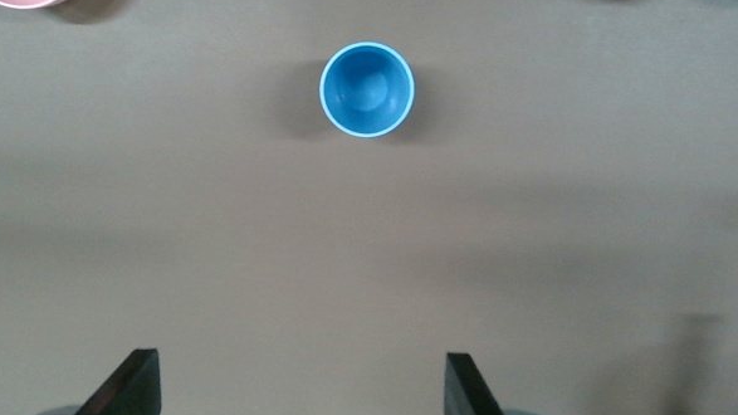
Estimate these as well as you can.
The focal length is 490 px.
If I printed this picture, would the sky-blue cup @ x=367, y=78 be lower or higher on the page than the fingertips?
higher

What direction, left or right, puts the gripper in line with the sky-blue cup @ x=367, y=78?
right

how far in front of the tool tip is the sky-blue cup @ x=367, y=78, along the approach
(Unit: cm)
36.0

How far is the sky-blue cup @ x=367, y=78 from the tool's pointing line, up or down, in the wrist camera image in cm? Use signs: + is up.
+13.1

